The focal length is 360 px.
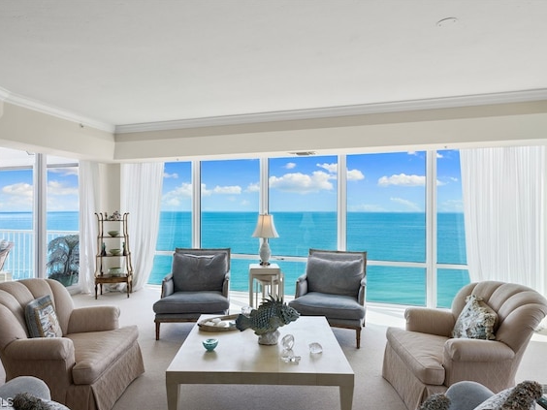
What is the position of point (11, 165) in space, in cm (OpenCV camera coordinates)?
(-400, -61, 541)

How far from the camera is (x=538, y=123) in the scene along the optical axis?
158 inches

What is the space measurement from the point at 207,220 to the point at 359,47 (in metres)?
4.59

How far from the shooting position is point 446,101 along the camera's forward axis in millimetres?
4213

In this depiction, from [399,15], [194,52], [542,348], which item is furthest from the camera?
[542,348]

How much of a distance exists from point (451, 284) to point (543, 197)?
2399mm

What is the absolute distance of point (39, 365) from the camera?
2.31 m

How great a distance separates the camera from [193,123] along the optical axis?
5096 mm

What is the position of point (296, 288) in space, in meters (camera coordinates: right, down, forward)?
(0.26, 0.98, 4.30)

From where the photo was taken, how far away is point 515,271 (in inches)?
187

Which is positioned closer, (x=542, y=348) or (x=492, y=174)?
(x=542, y=348)

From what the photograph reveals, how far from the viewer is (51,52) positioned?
9.10 ft

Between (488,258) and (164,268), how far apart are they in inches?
220

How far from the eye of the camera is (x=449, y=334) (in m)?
3.00

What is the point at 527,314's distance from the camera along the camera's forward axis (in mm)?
2446

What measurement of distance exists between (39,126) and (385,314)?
16.3 feet

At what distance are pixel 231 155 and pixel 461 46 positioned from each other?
313 cm

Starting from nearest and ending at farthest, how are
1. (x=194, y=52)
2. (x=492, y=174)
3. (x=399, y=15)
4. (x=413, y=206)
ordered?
1. (x=399, y=15)
2. (x=194, y=52)
3. (x=492, y=174)
4. (x=413, y=206)

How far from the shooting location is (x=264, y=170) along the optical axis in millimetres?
6009

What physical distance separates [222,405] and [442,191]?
4.42 meters

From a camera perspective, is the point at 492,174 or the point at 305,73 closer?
the point at 305,73

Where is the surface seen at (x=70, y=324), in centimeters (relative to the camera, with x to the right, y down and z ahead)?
(-170, 100, 299)
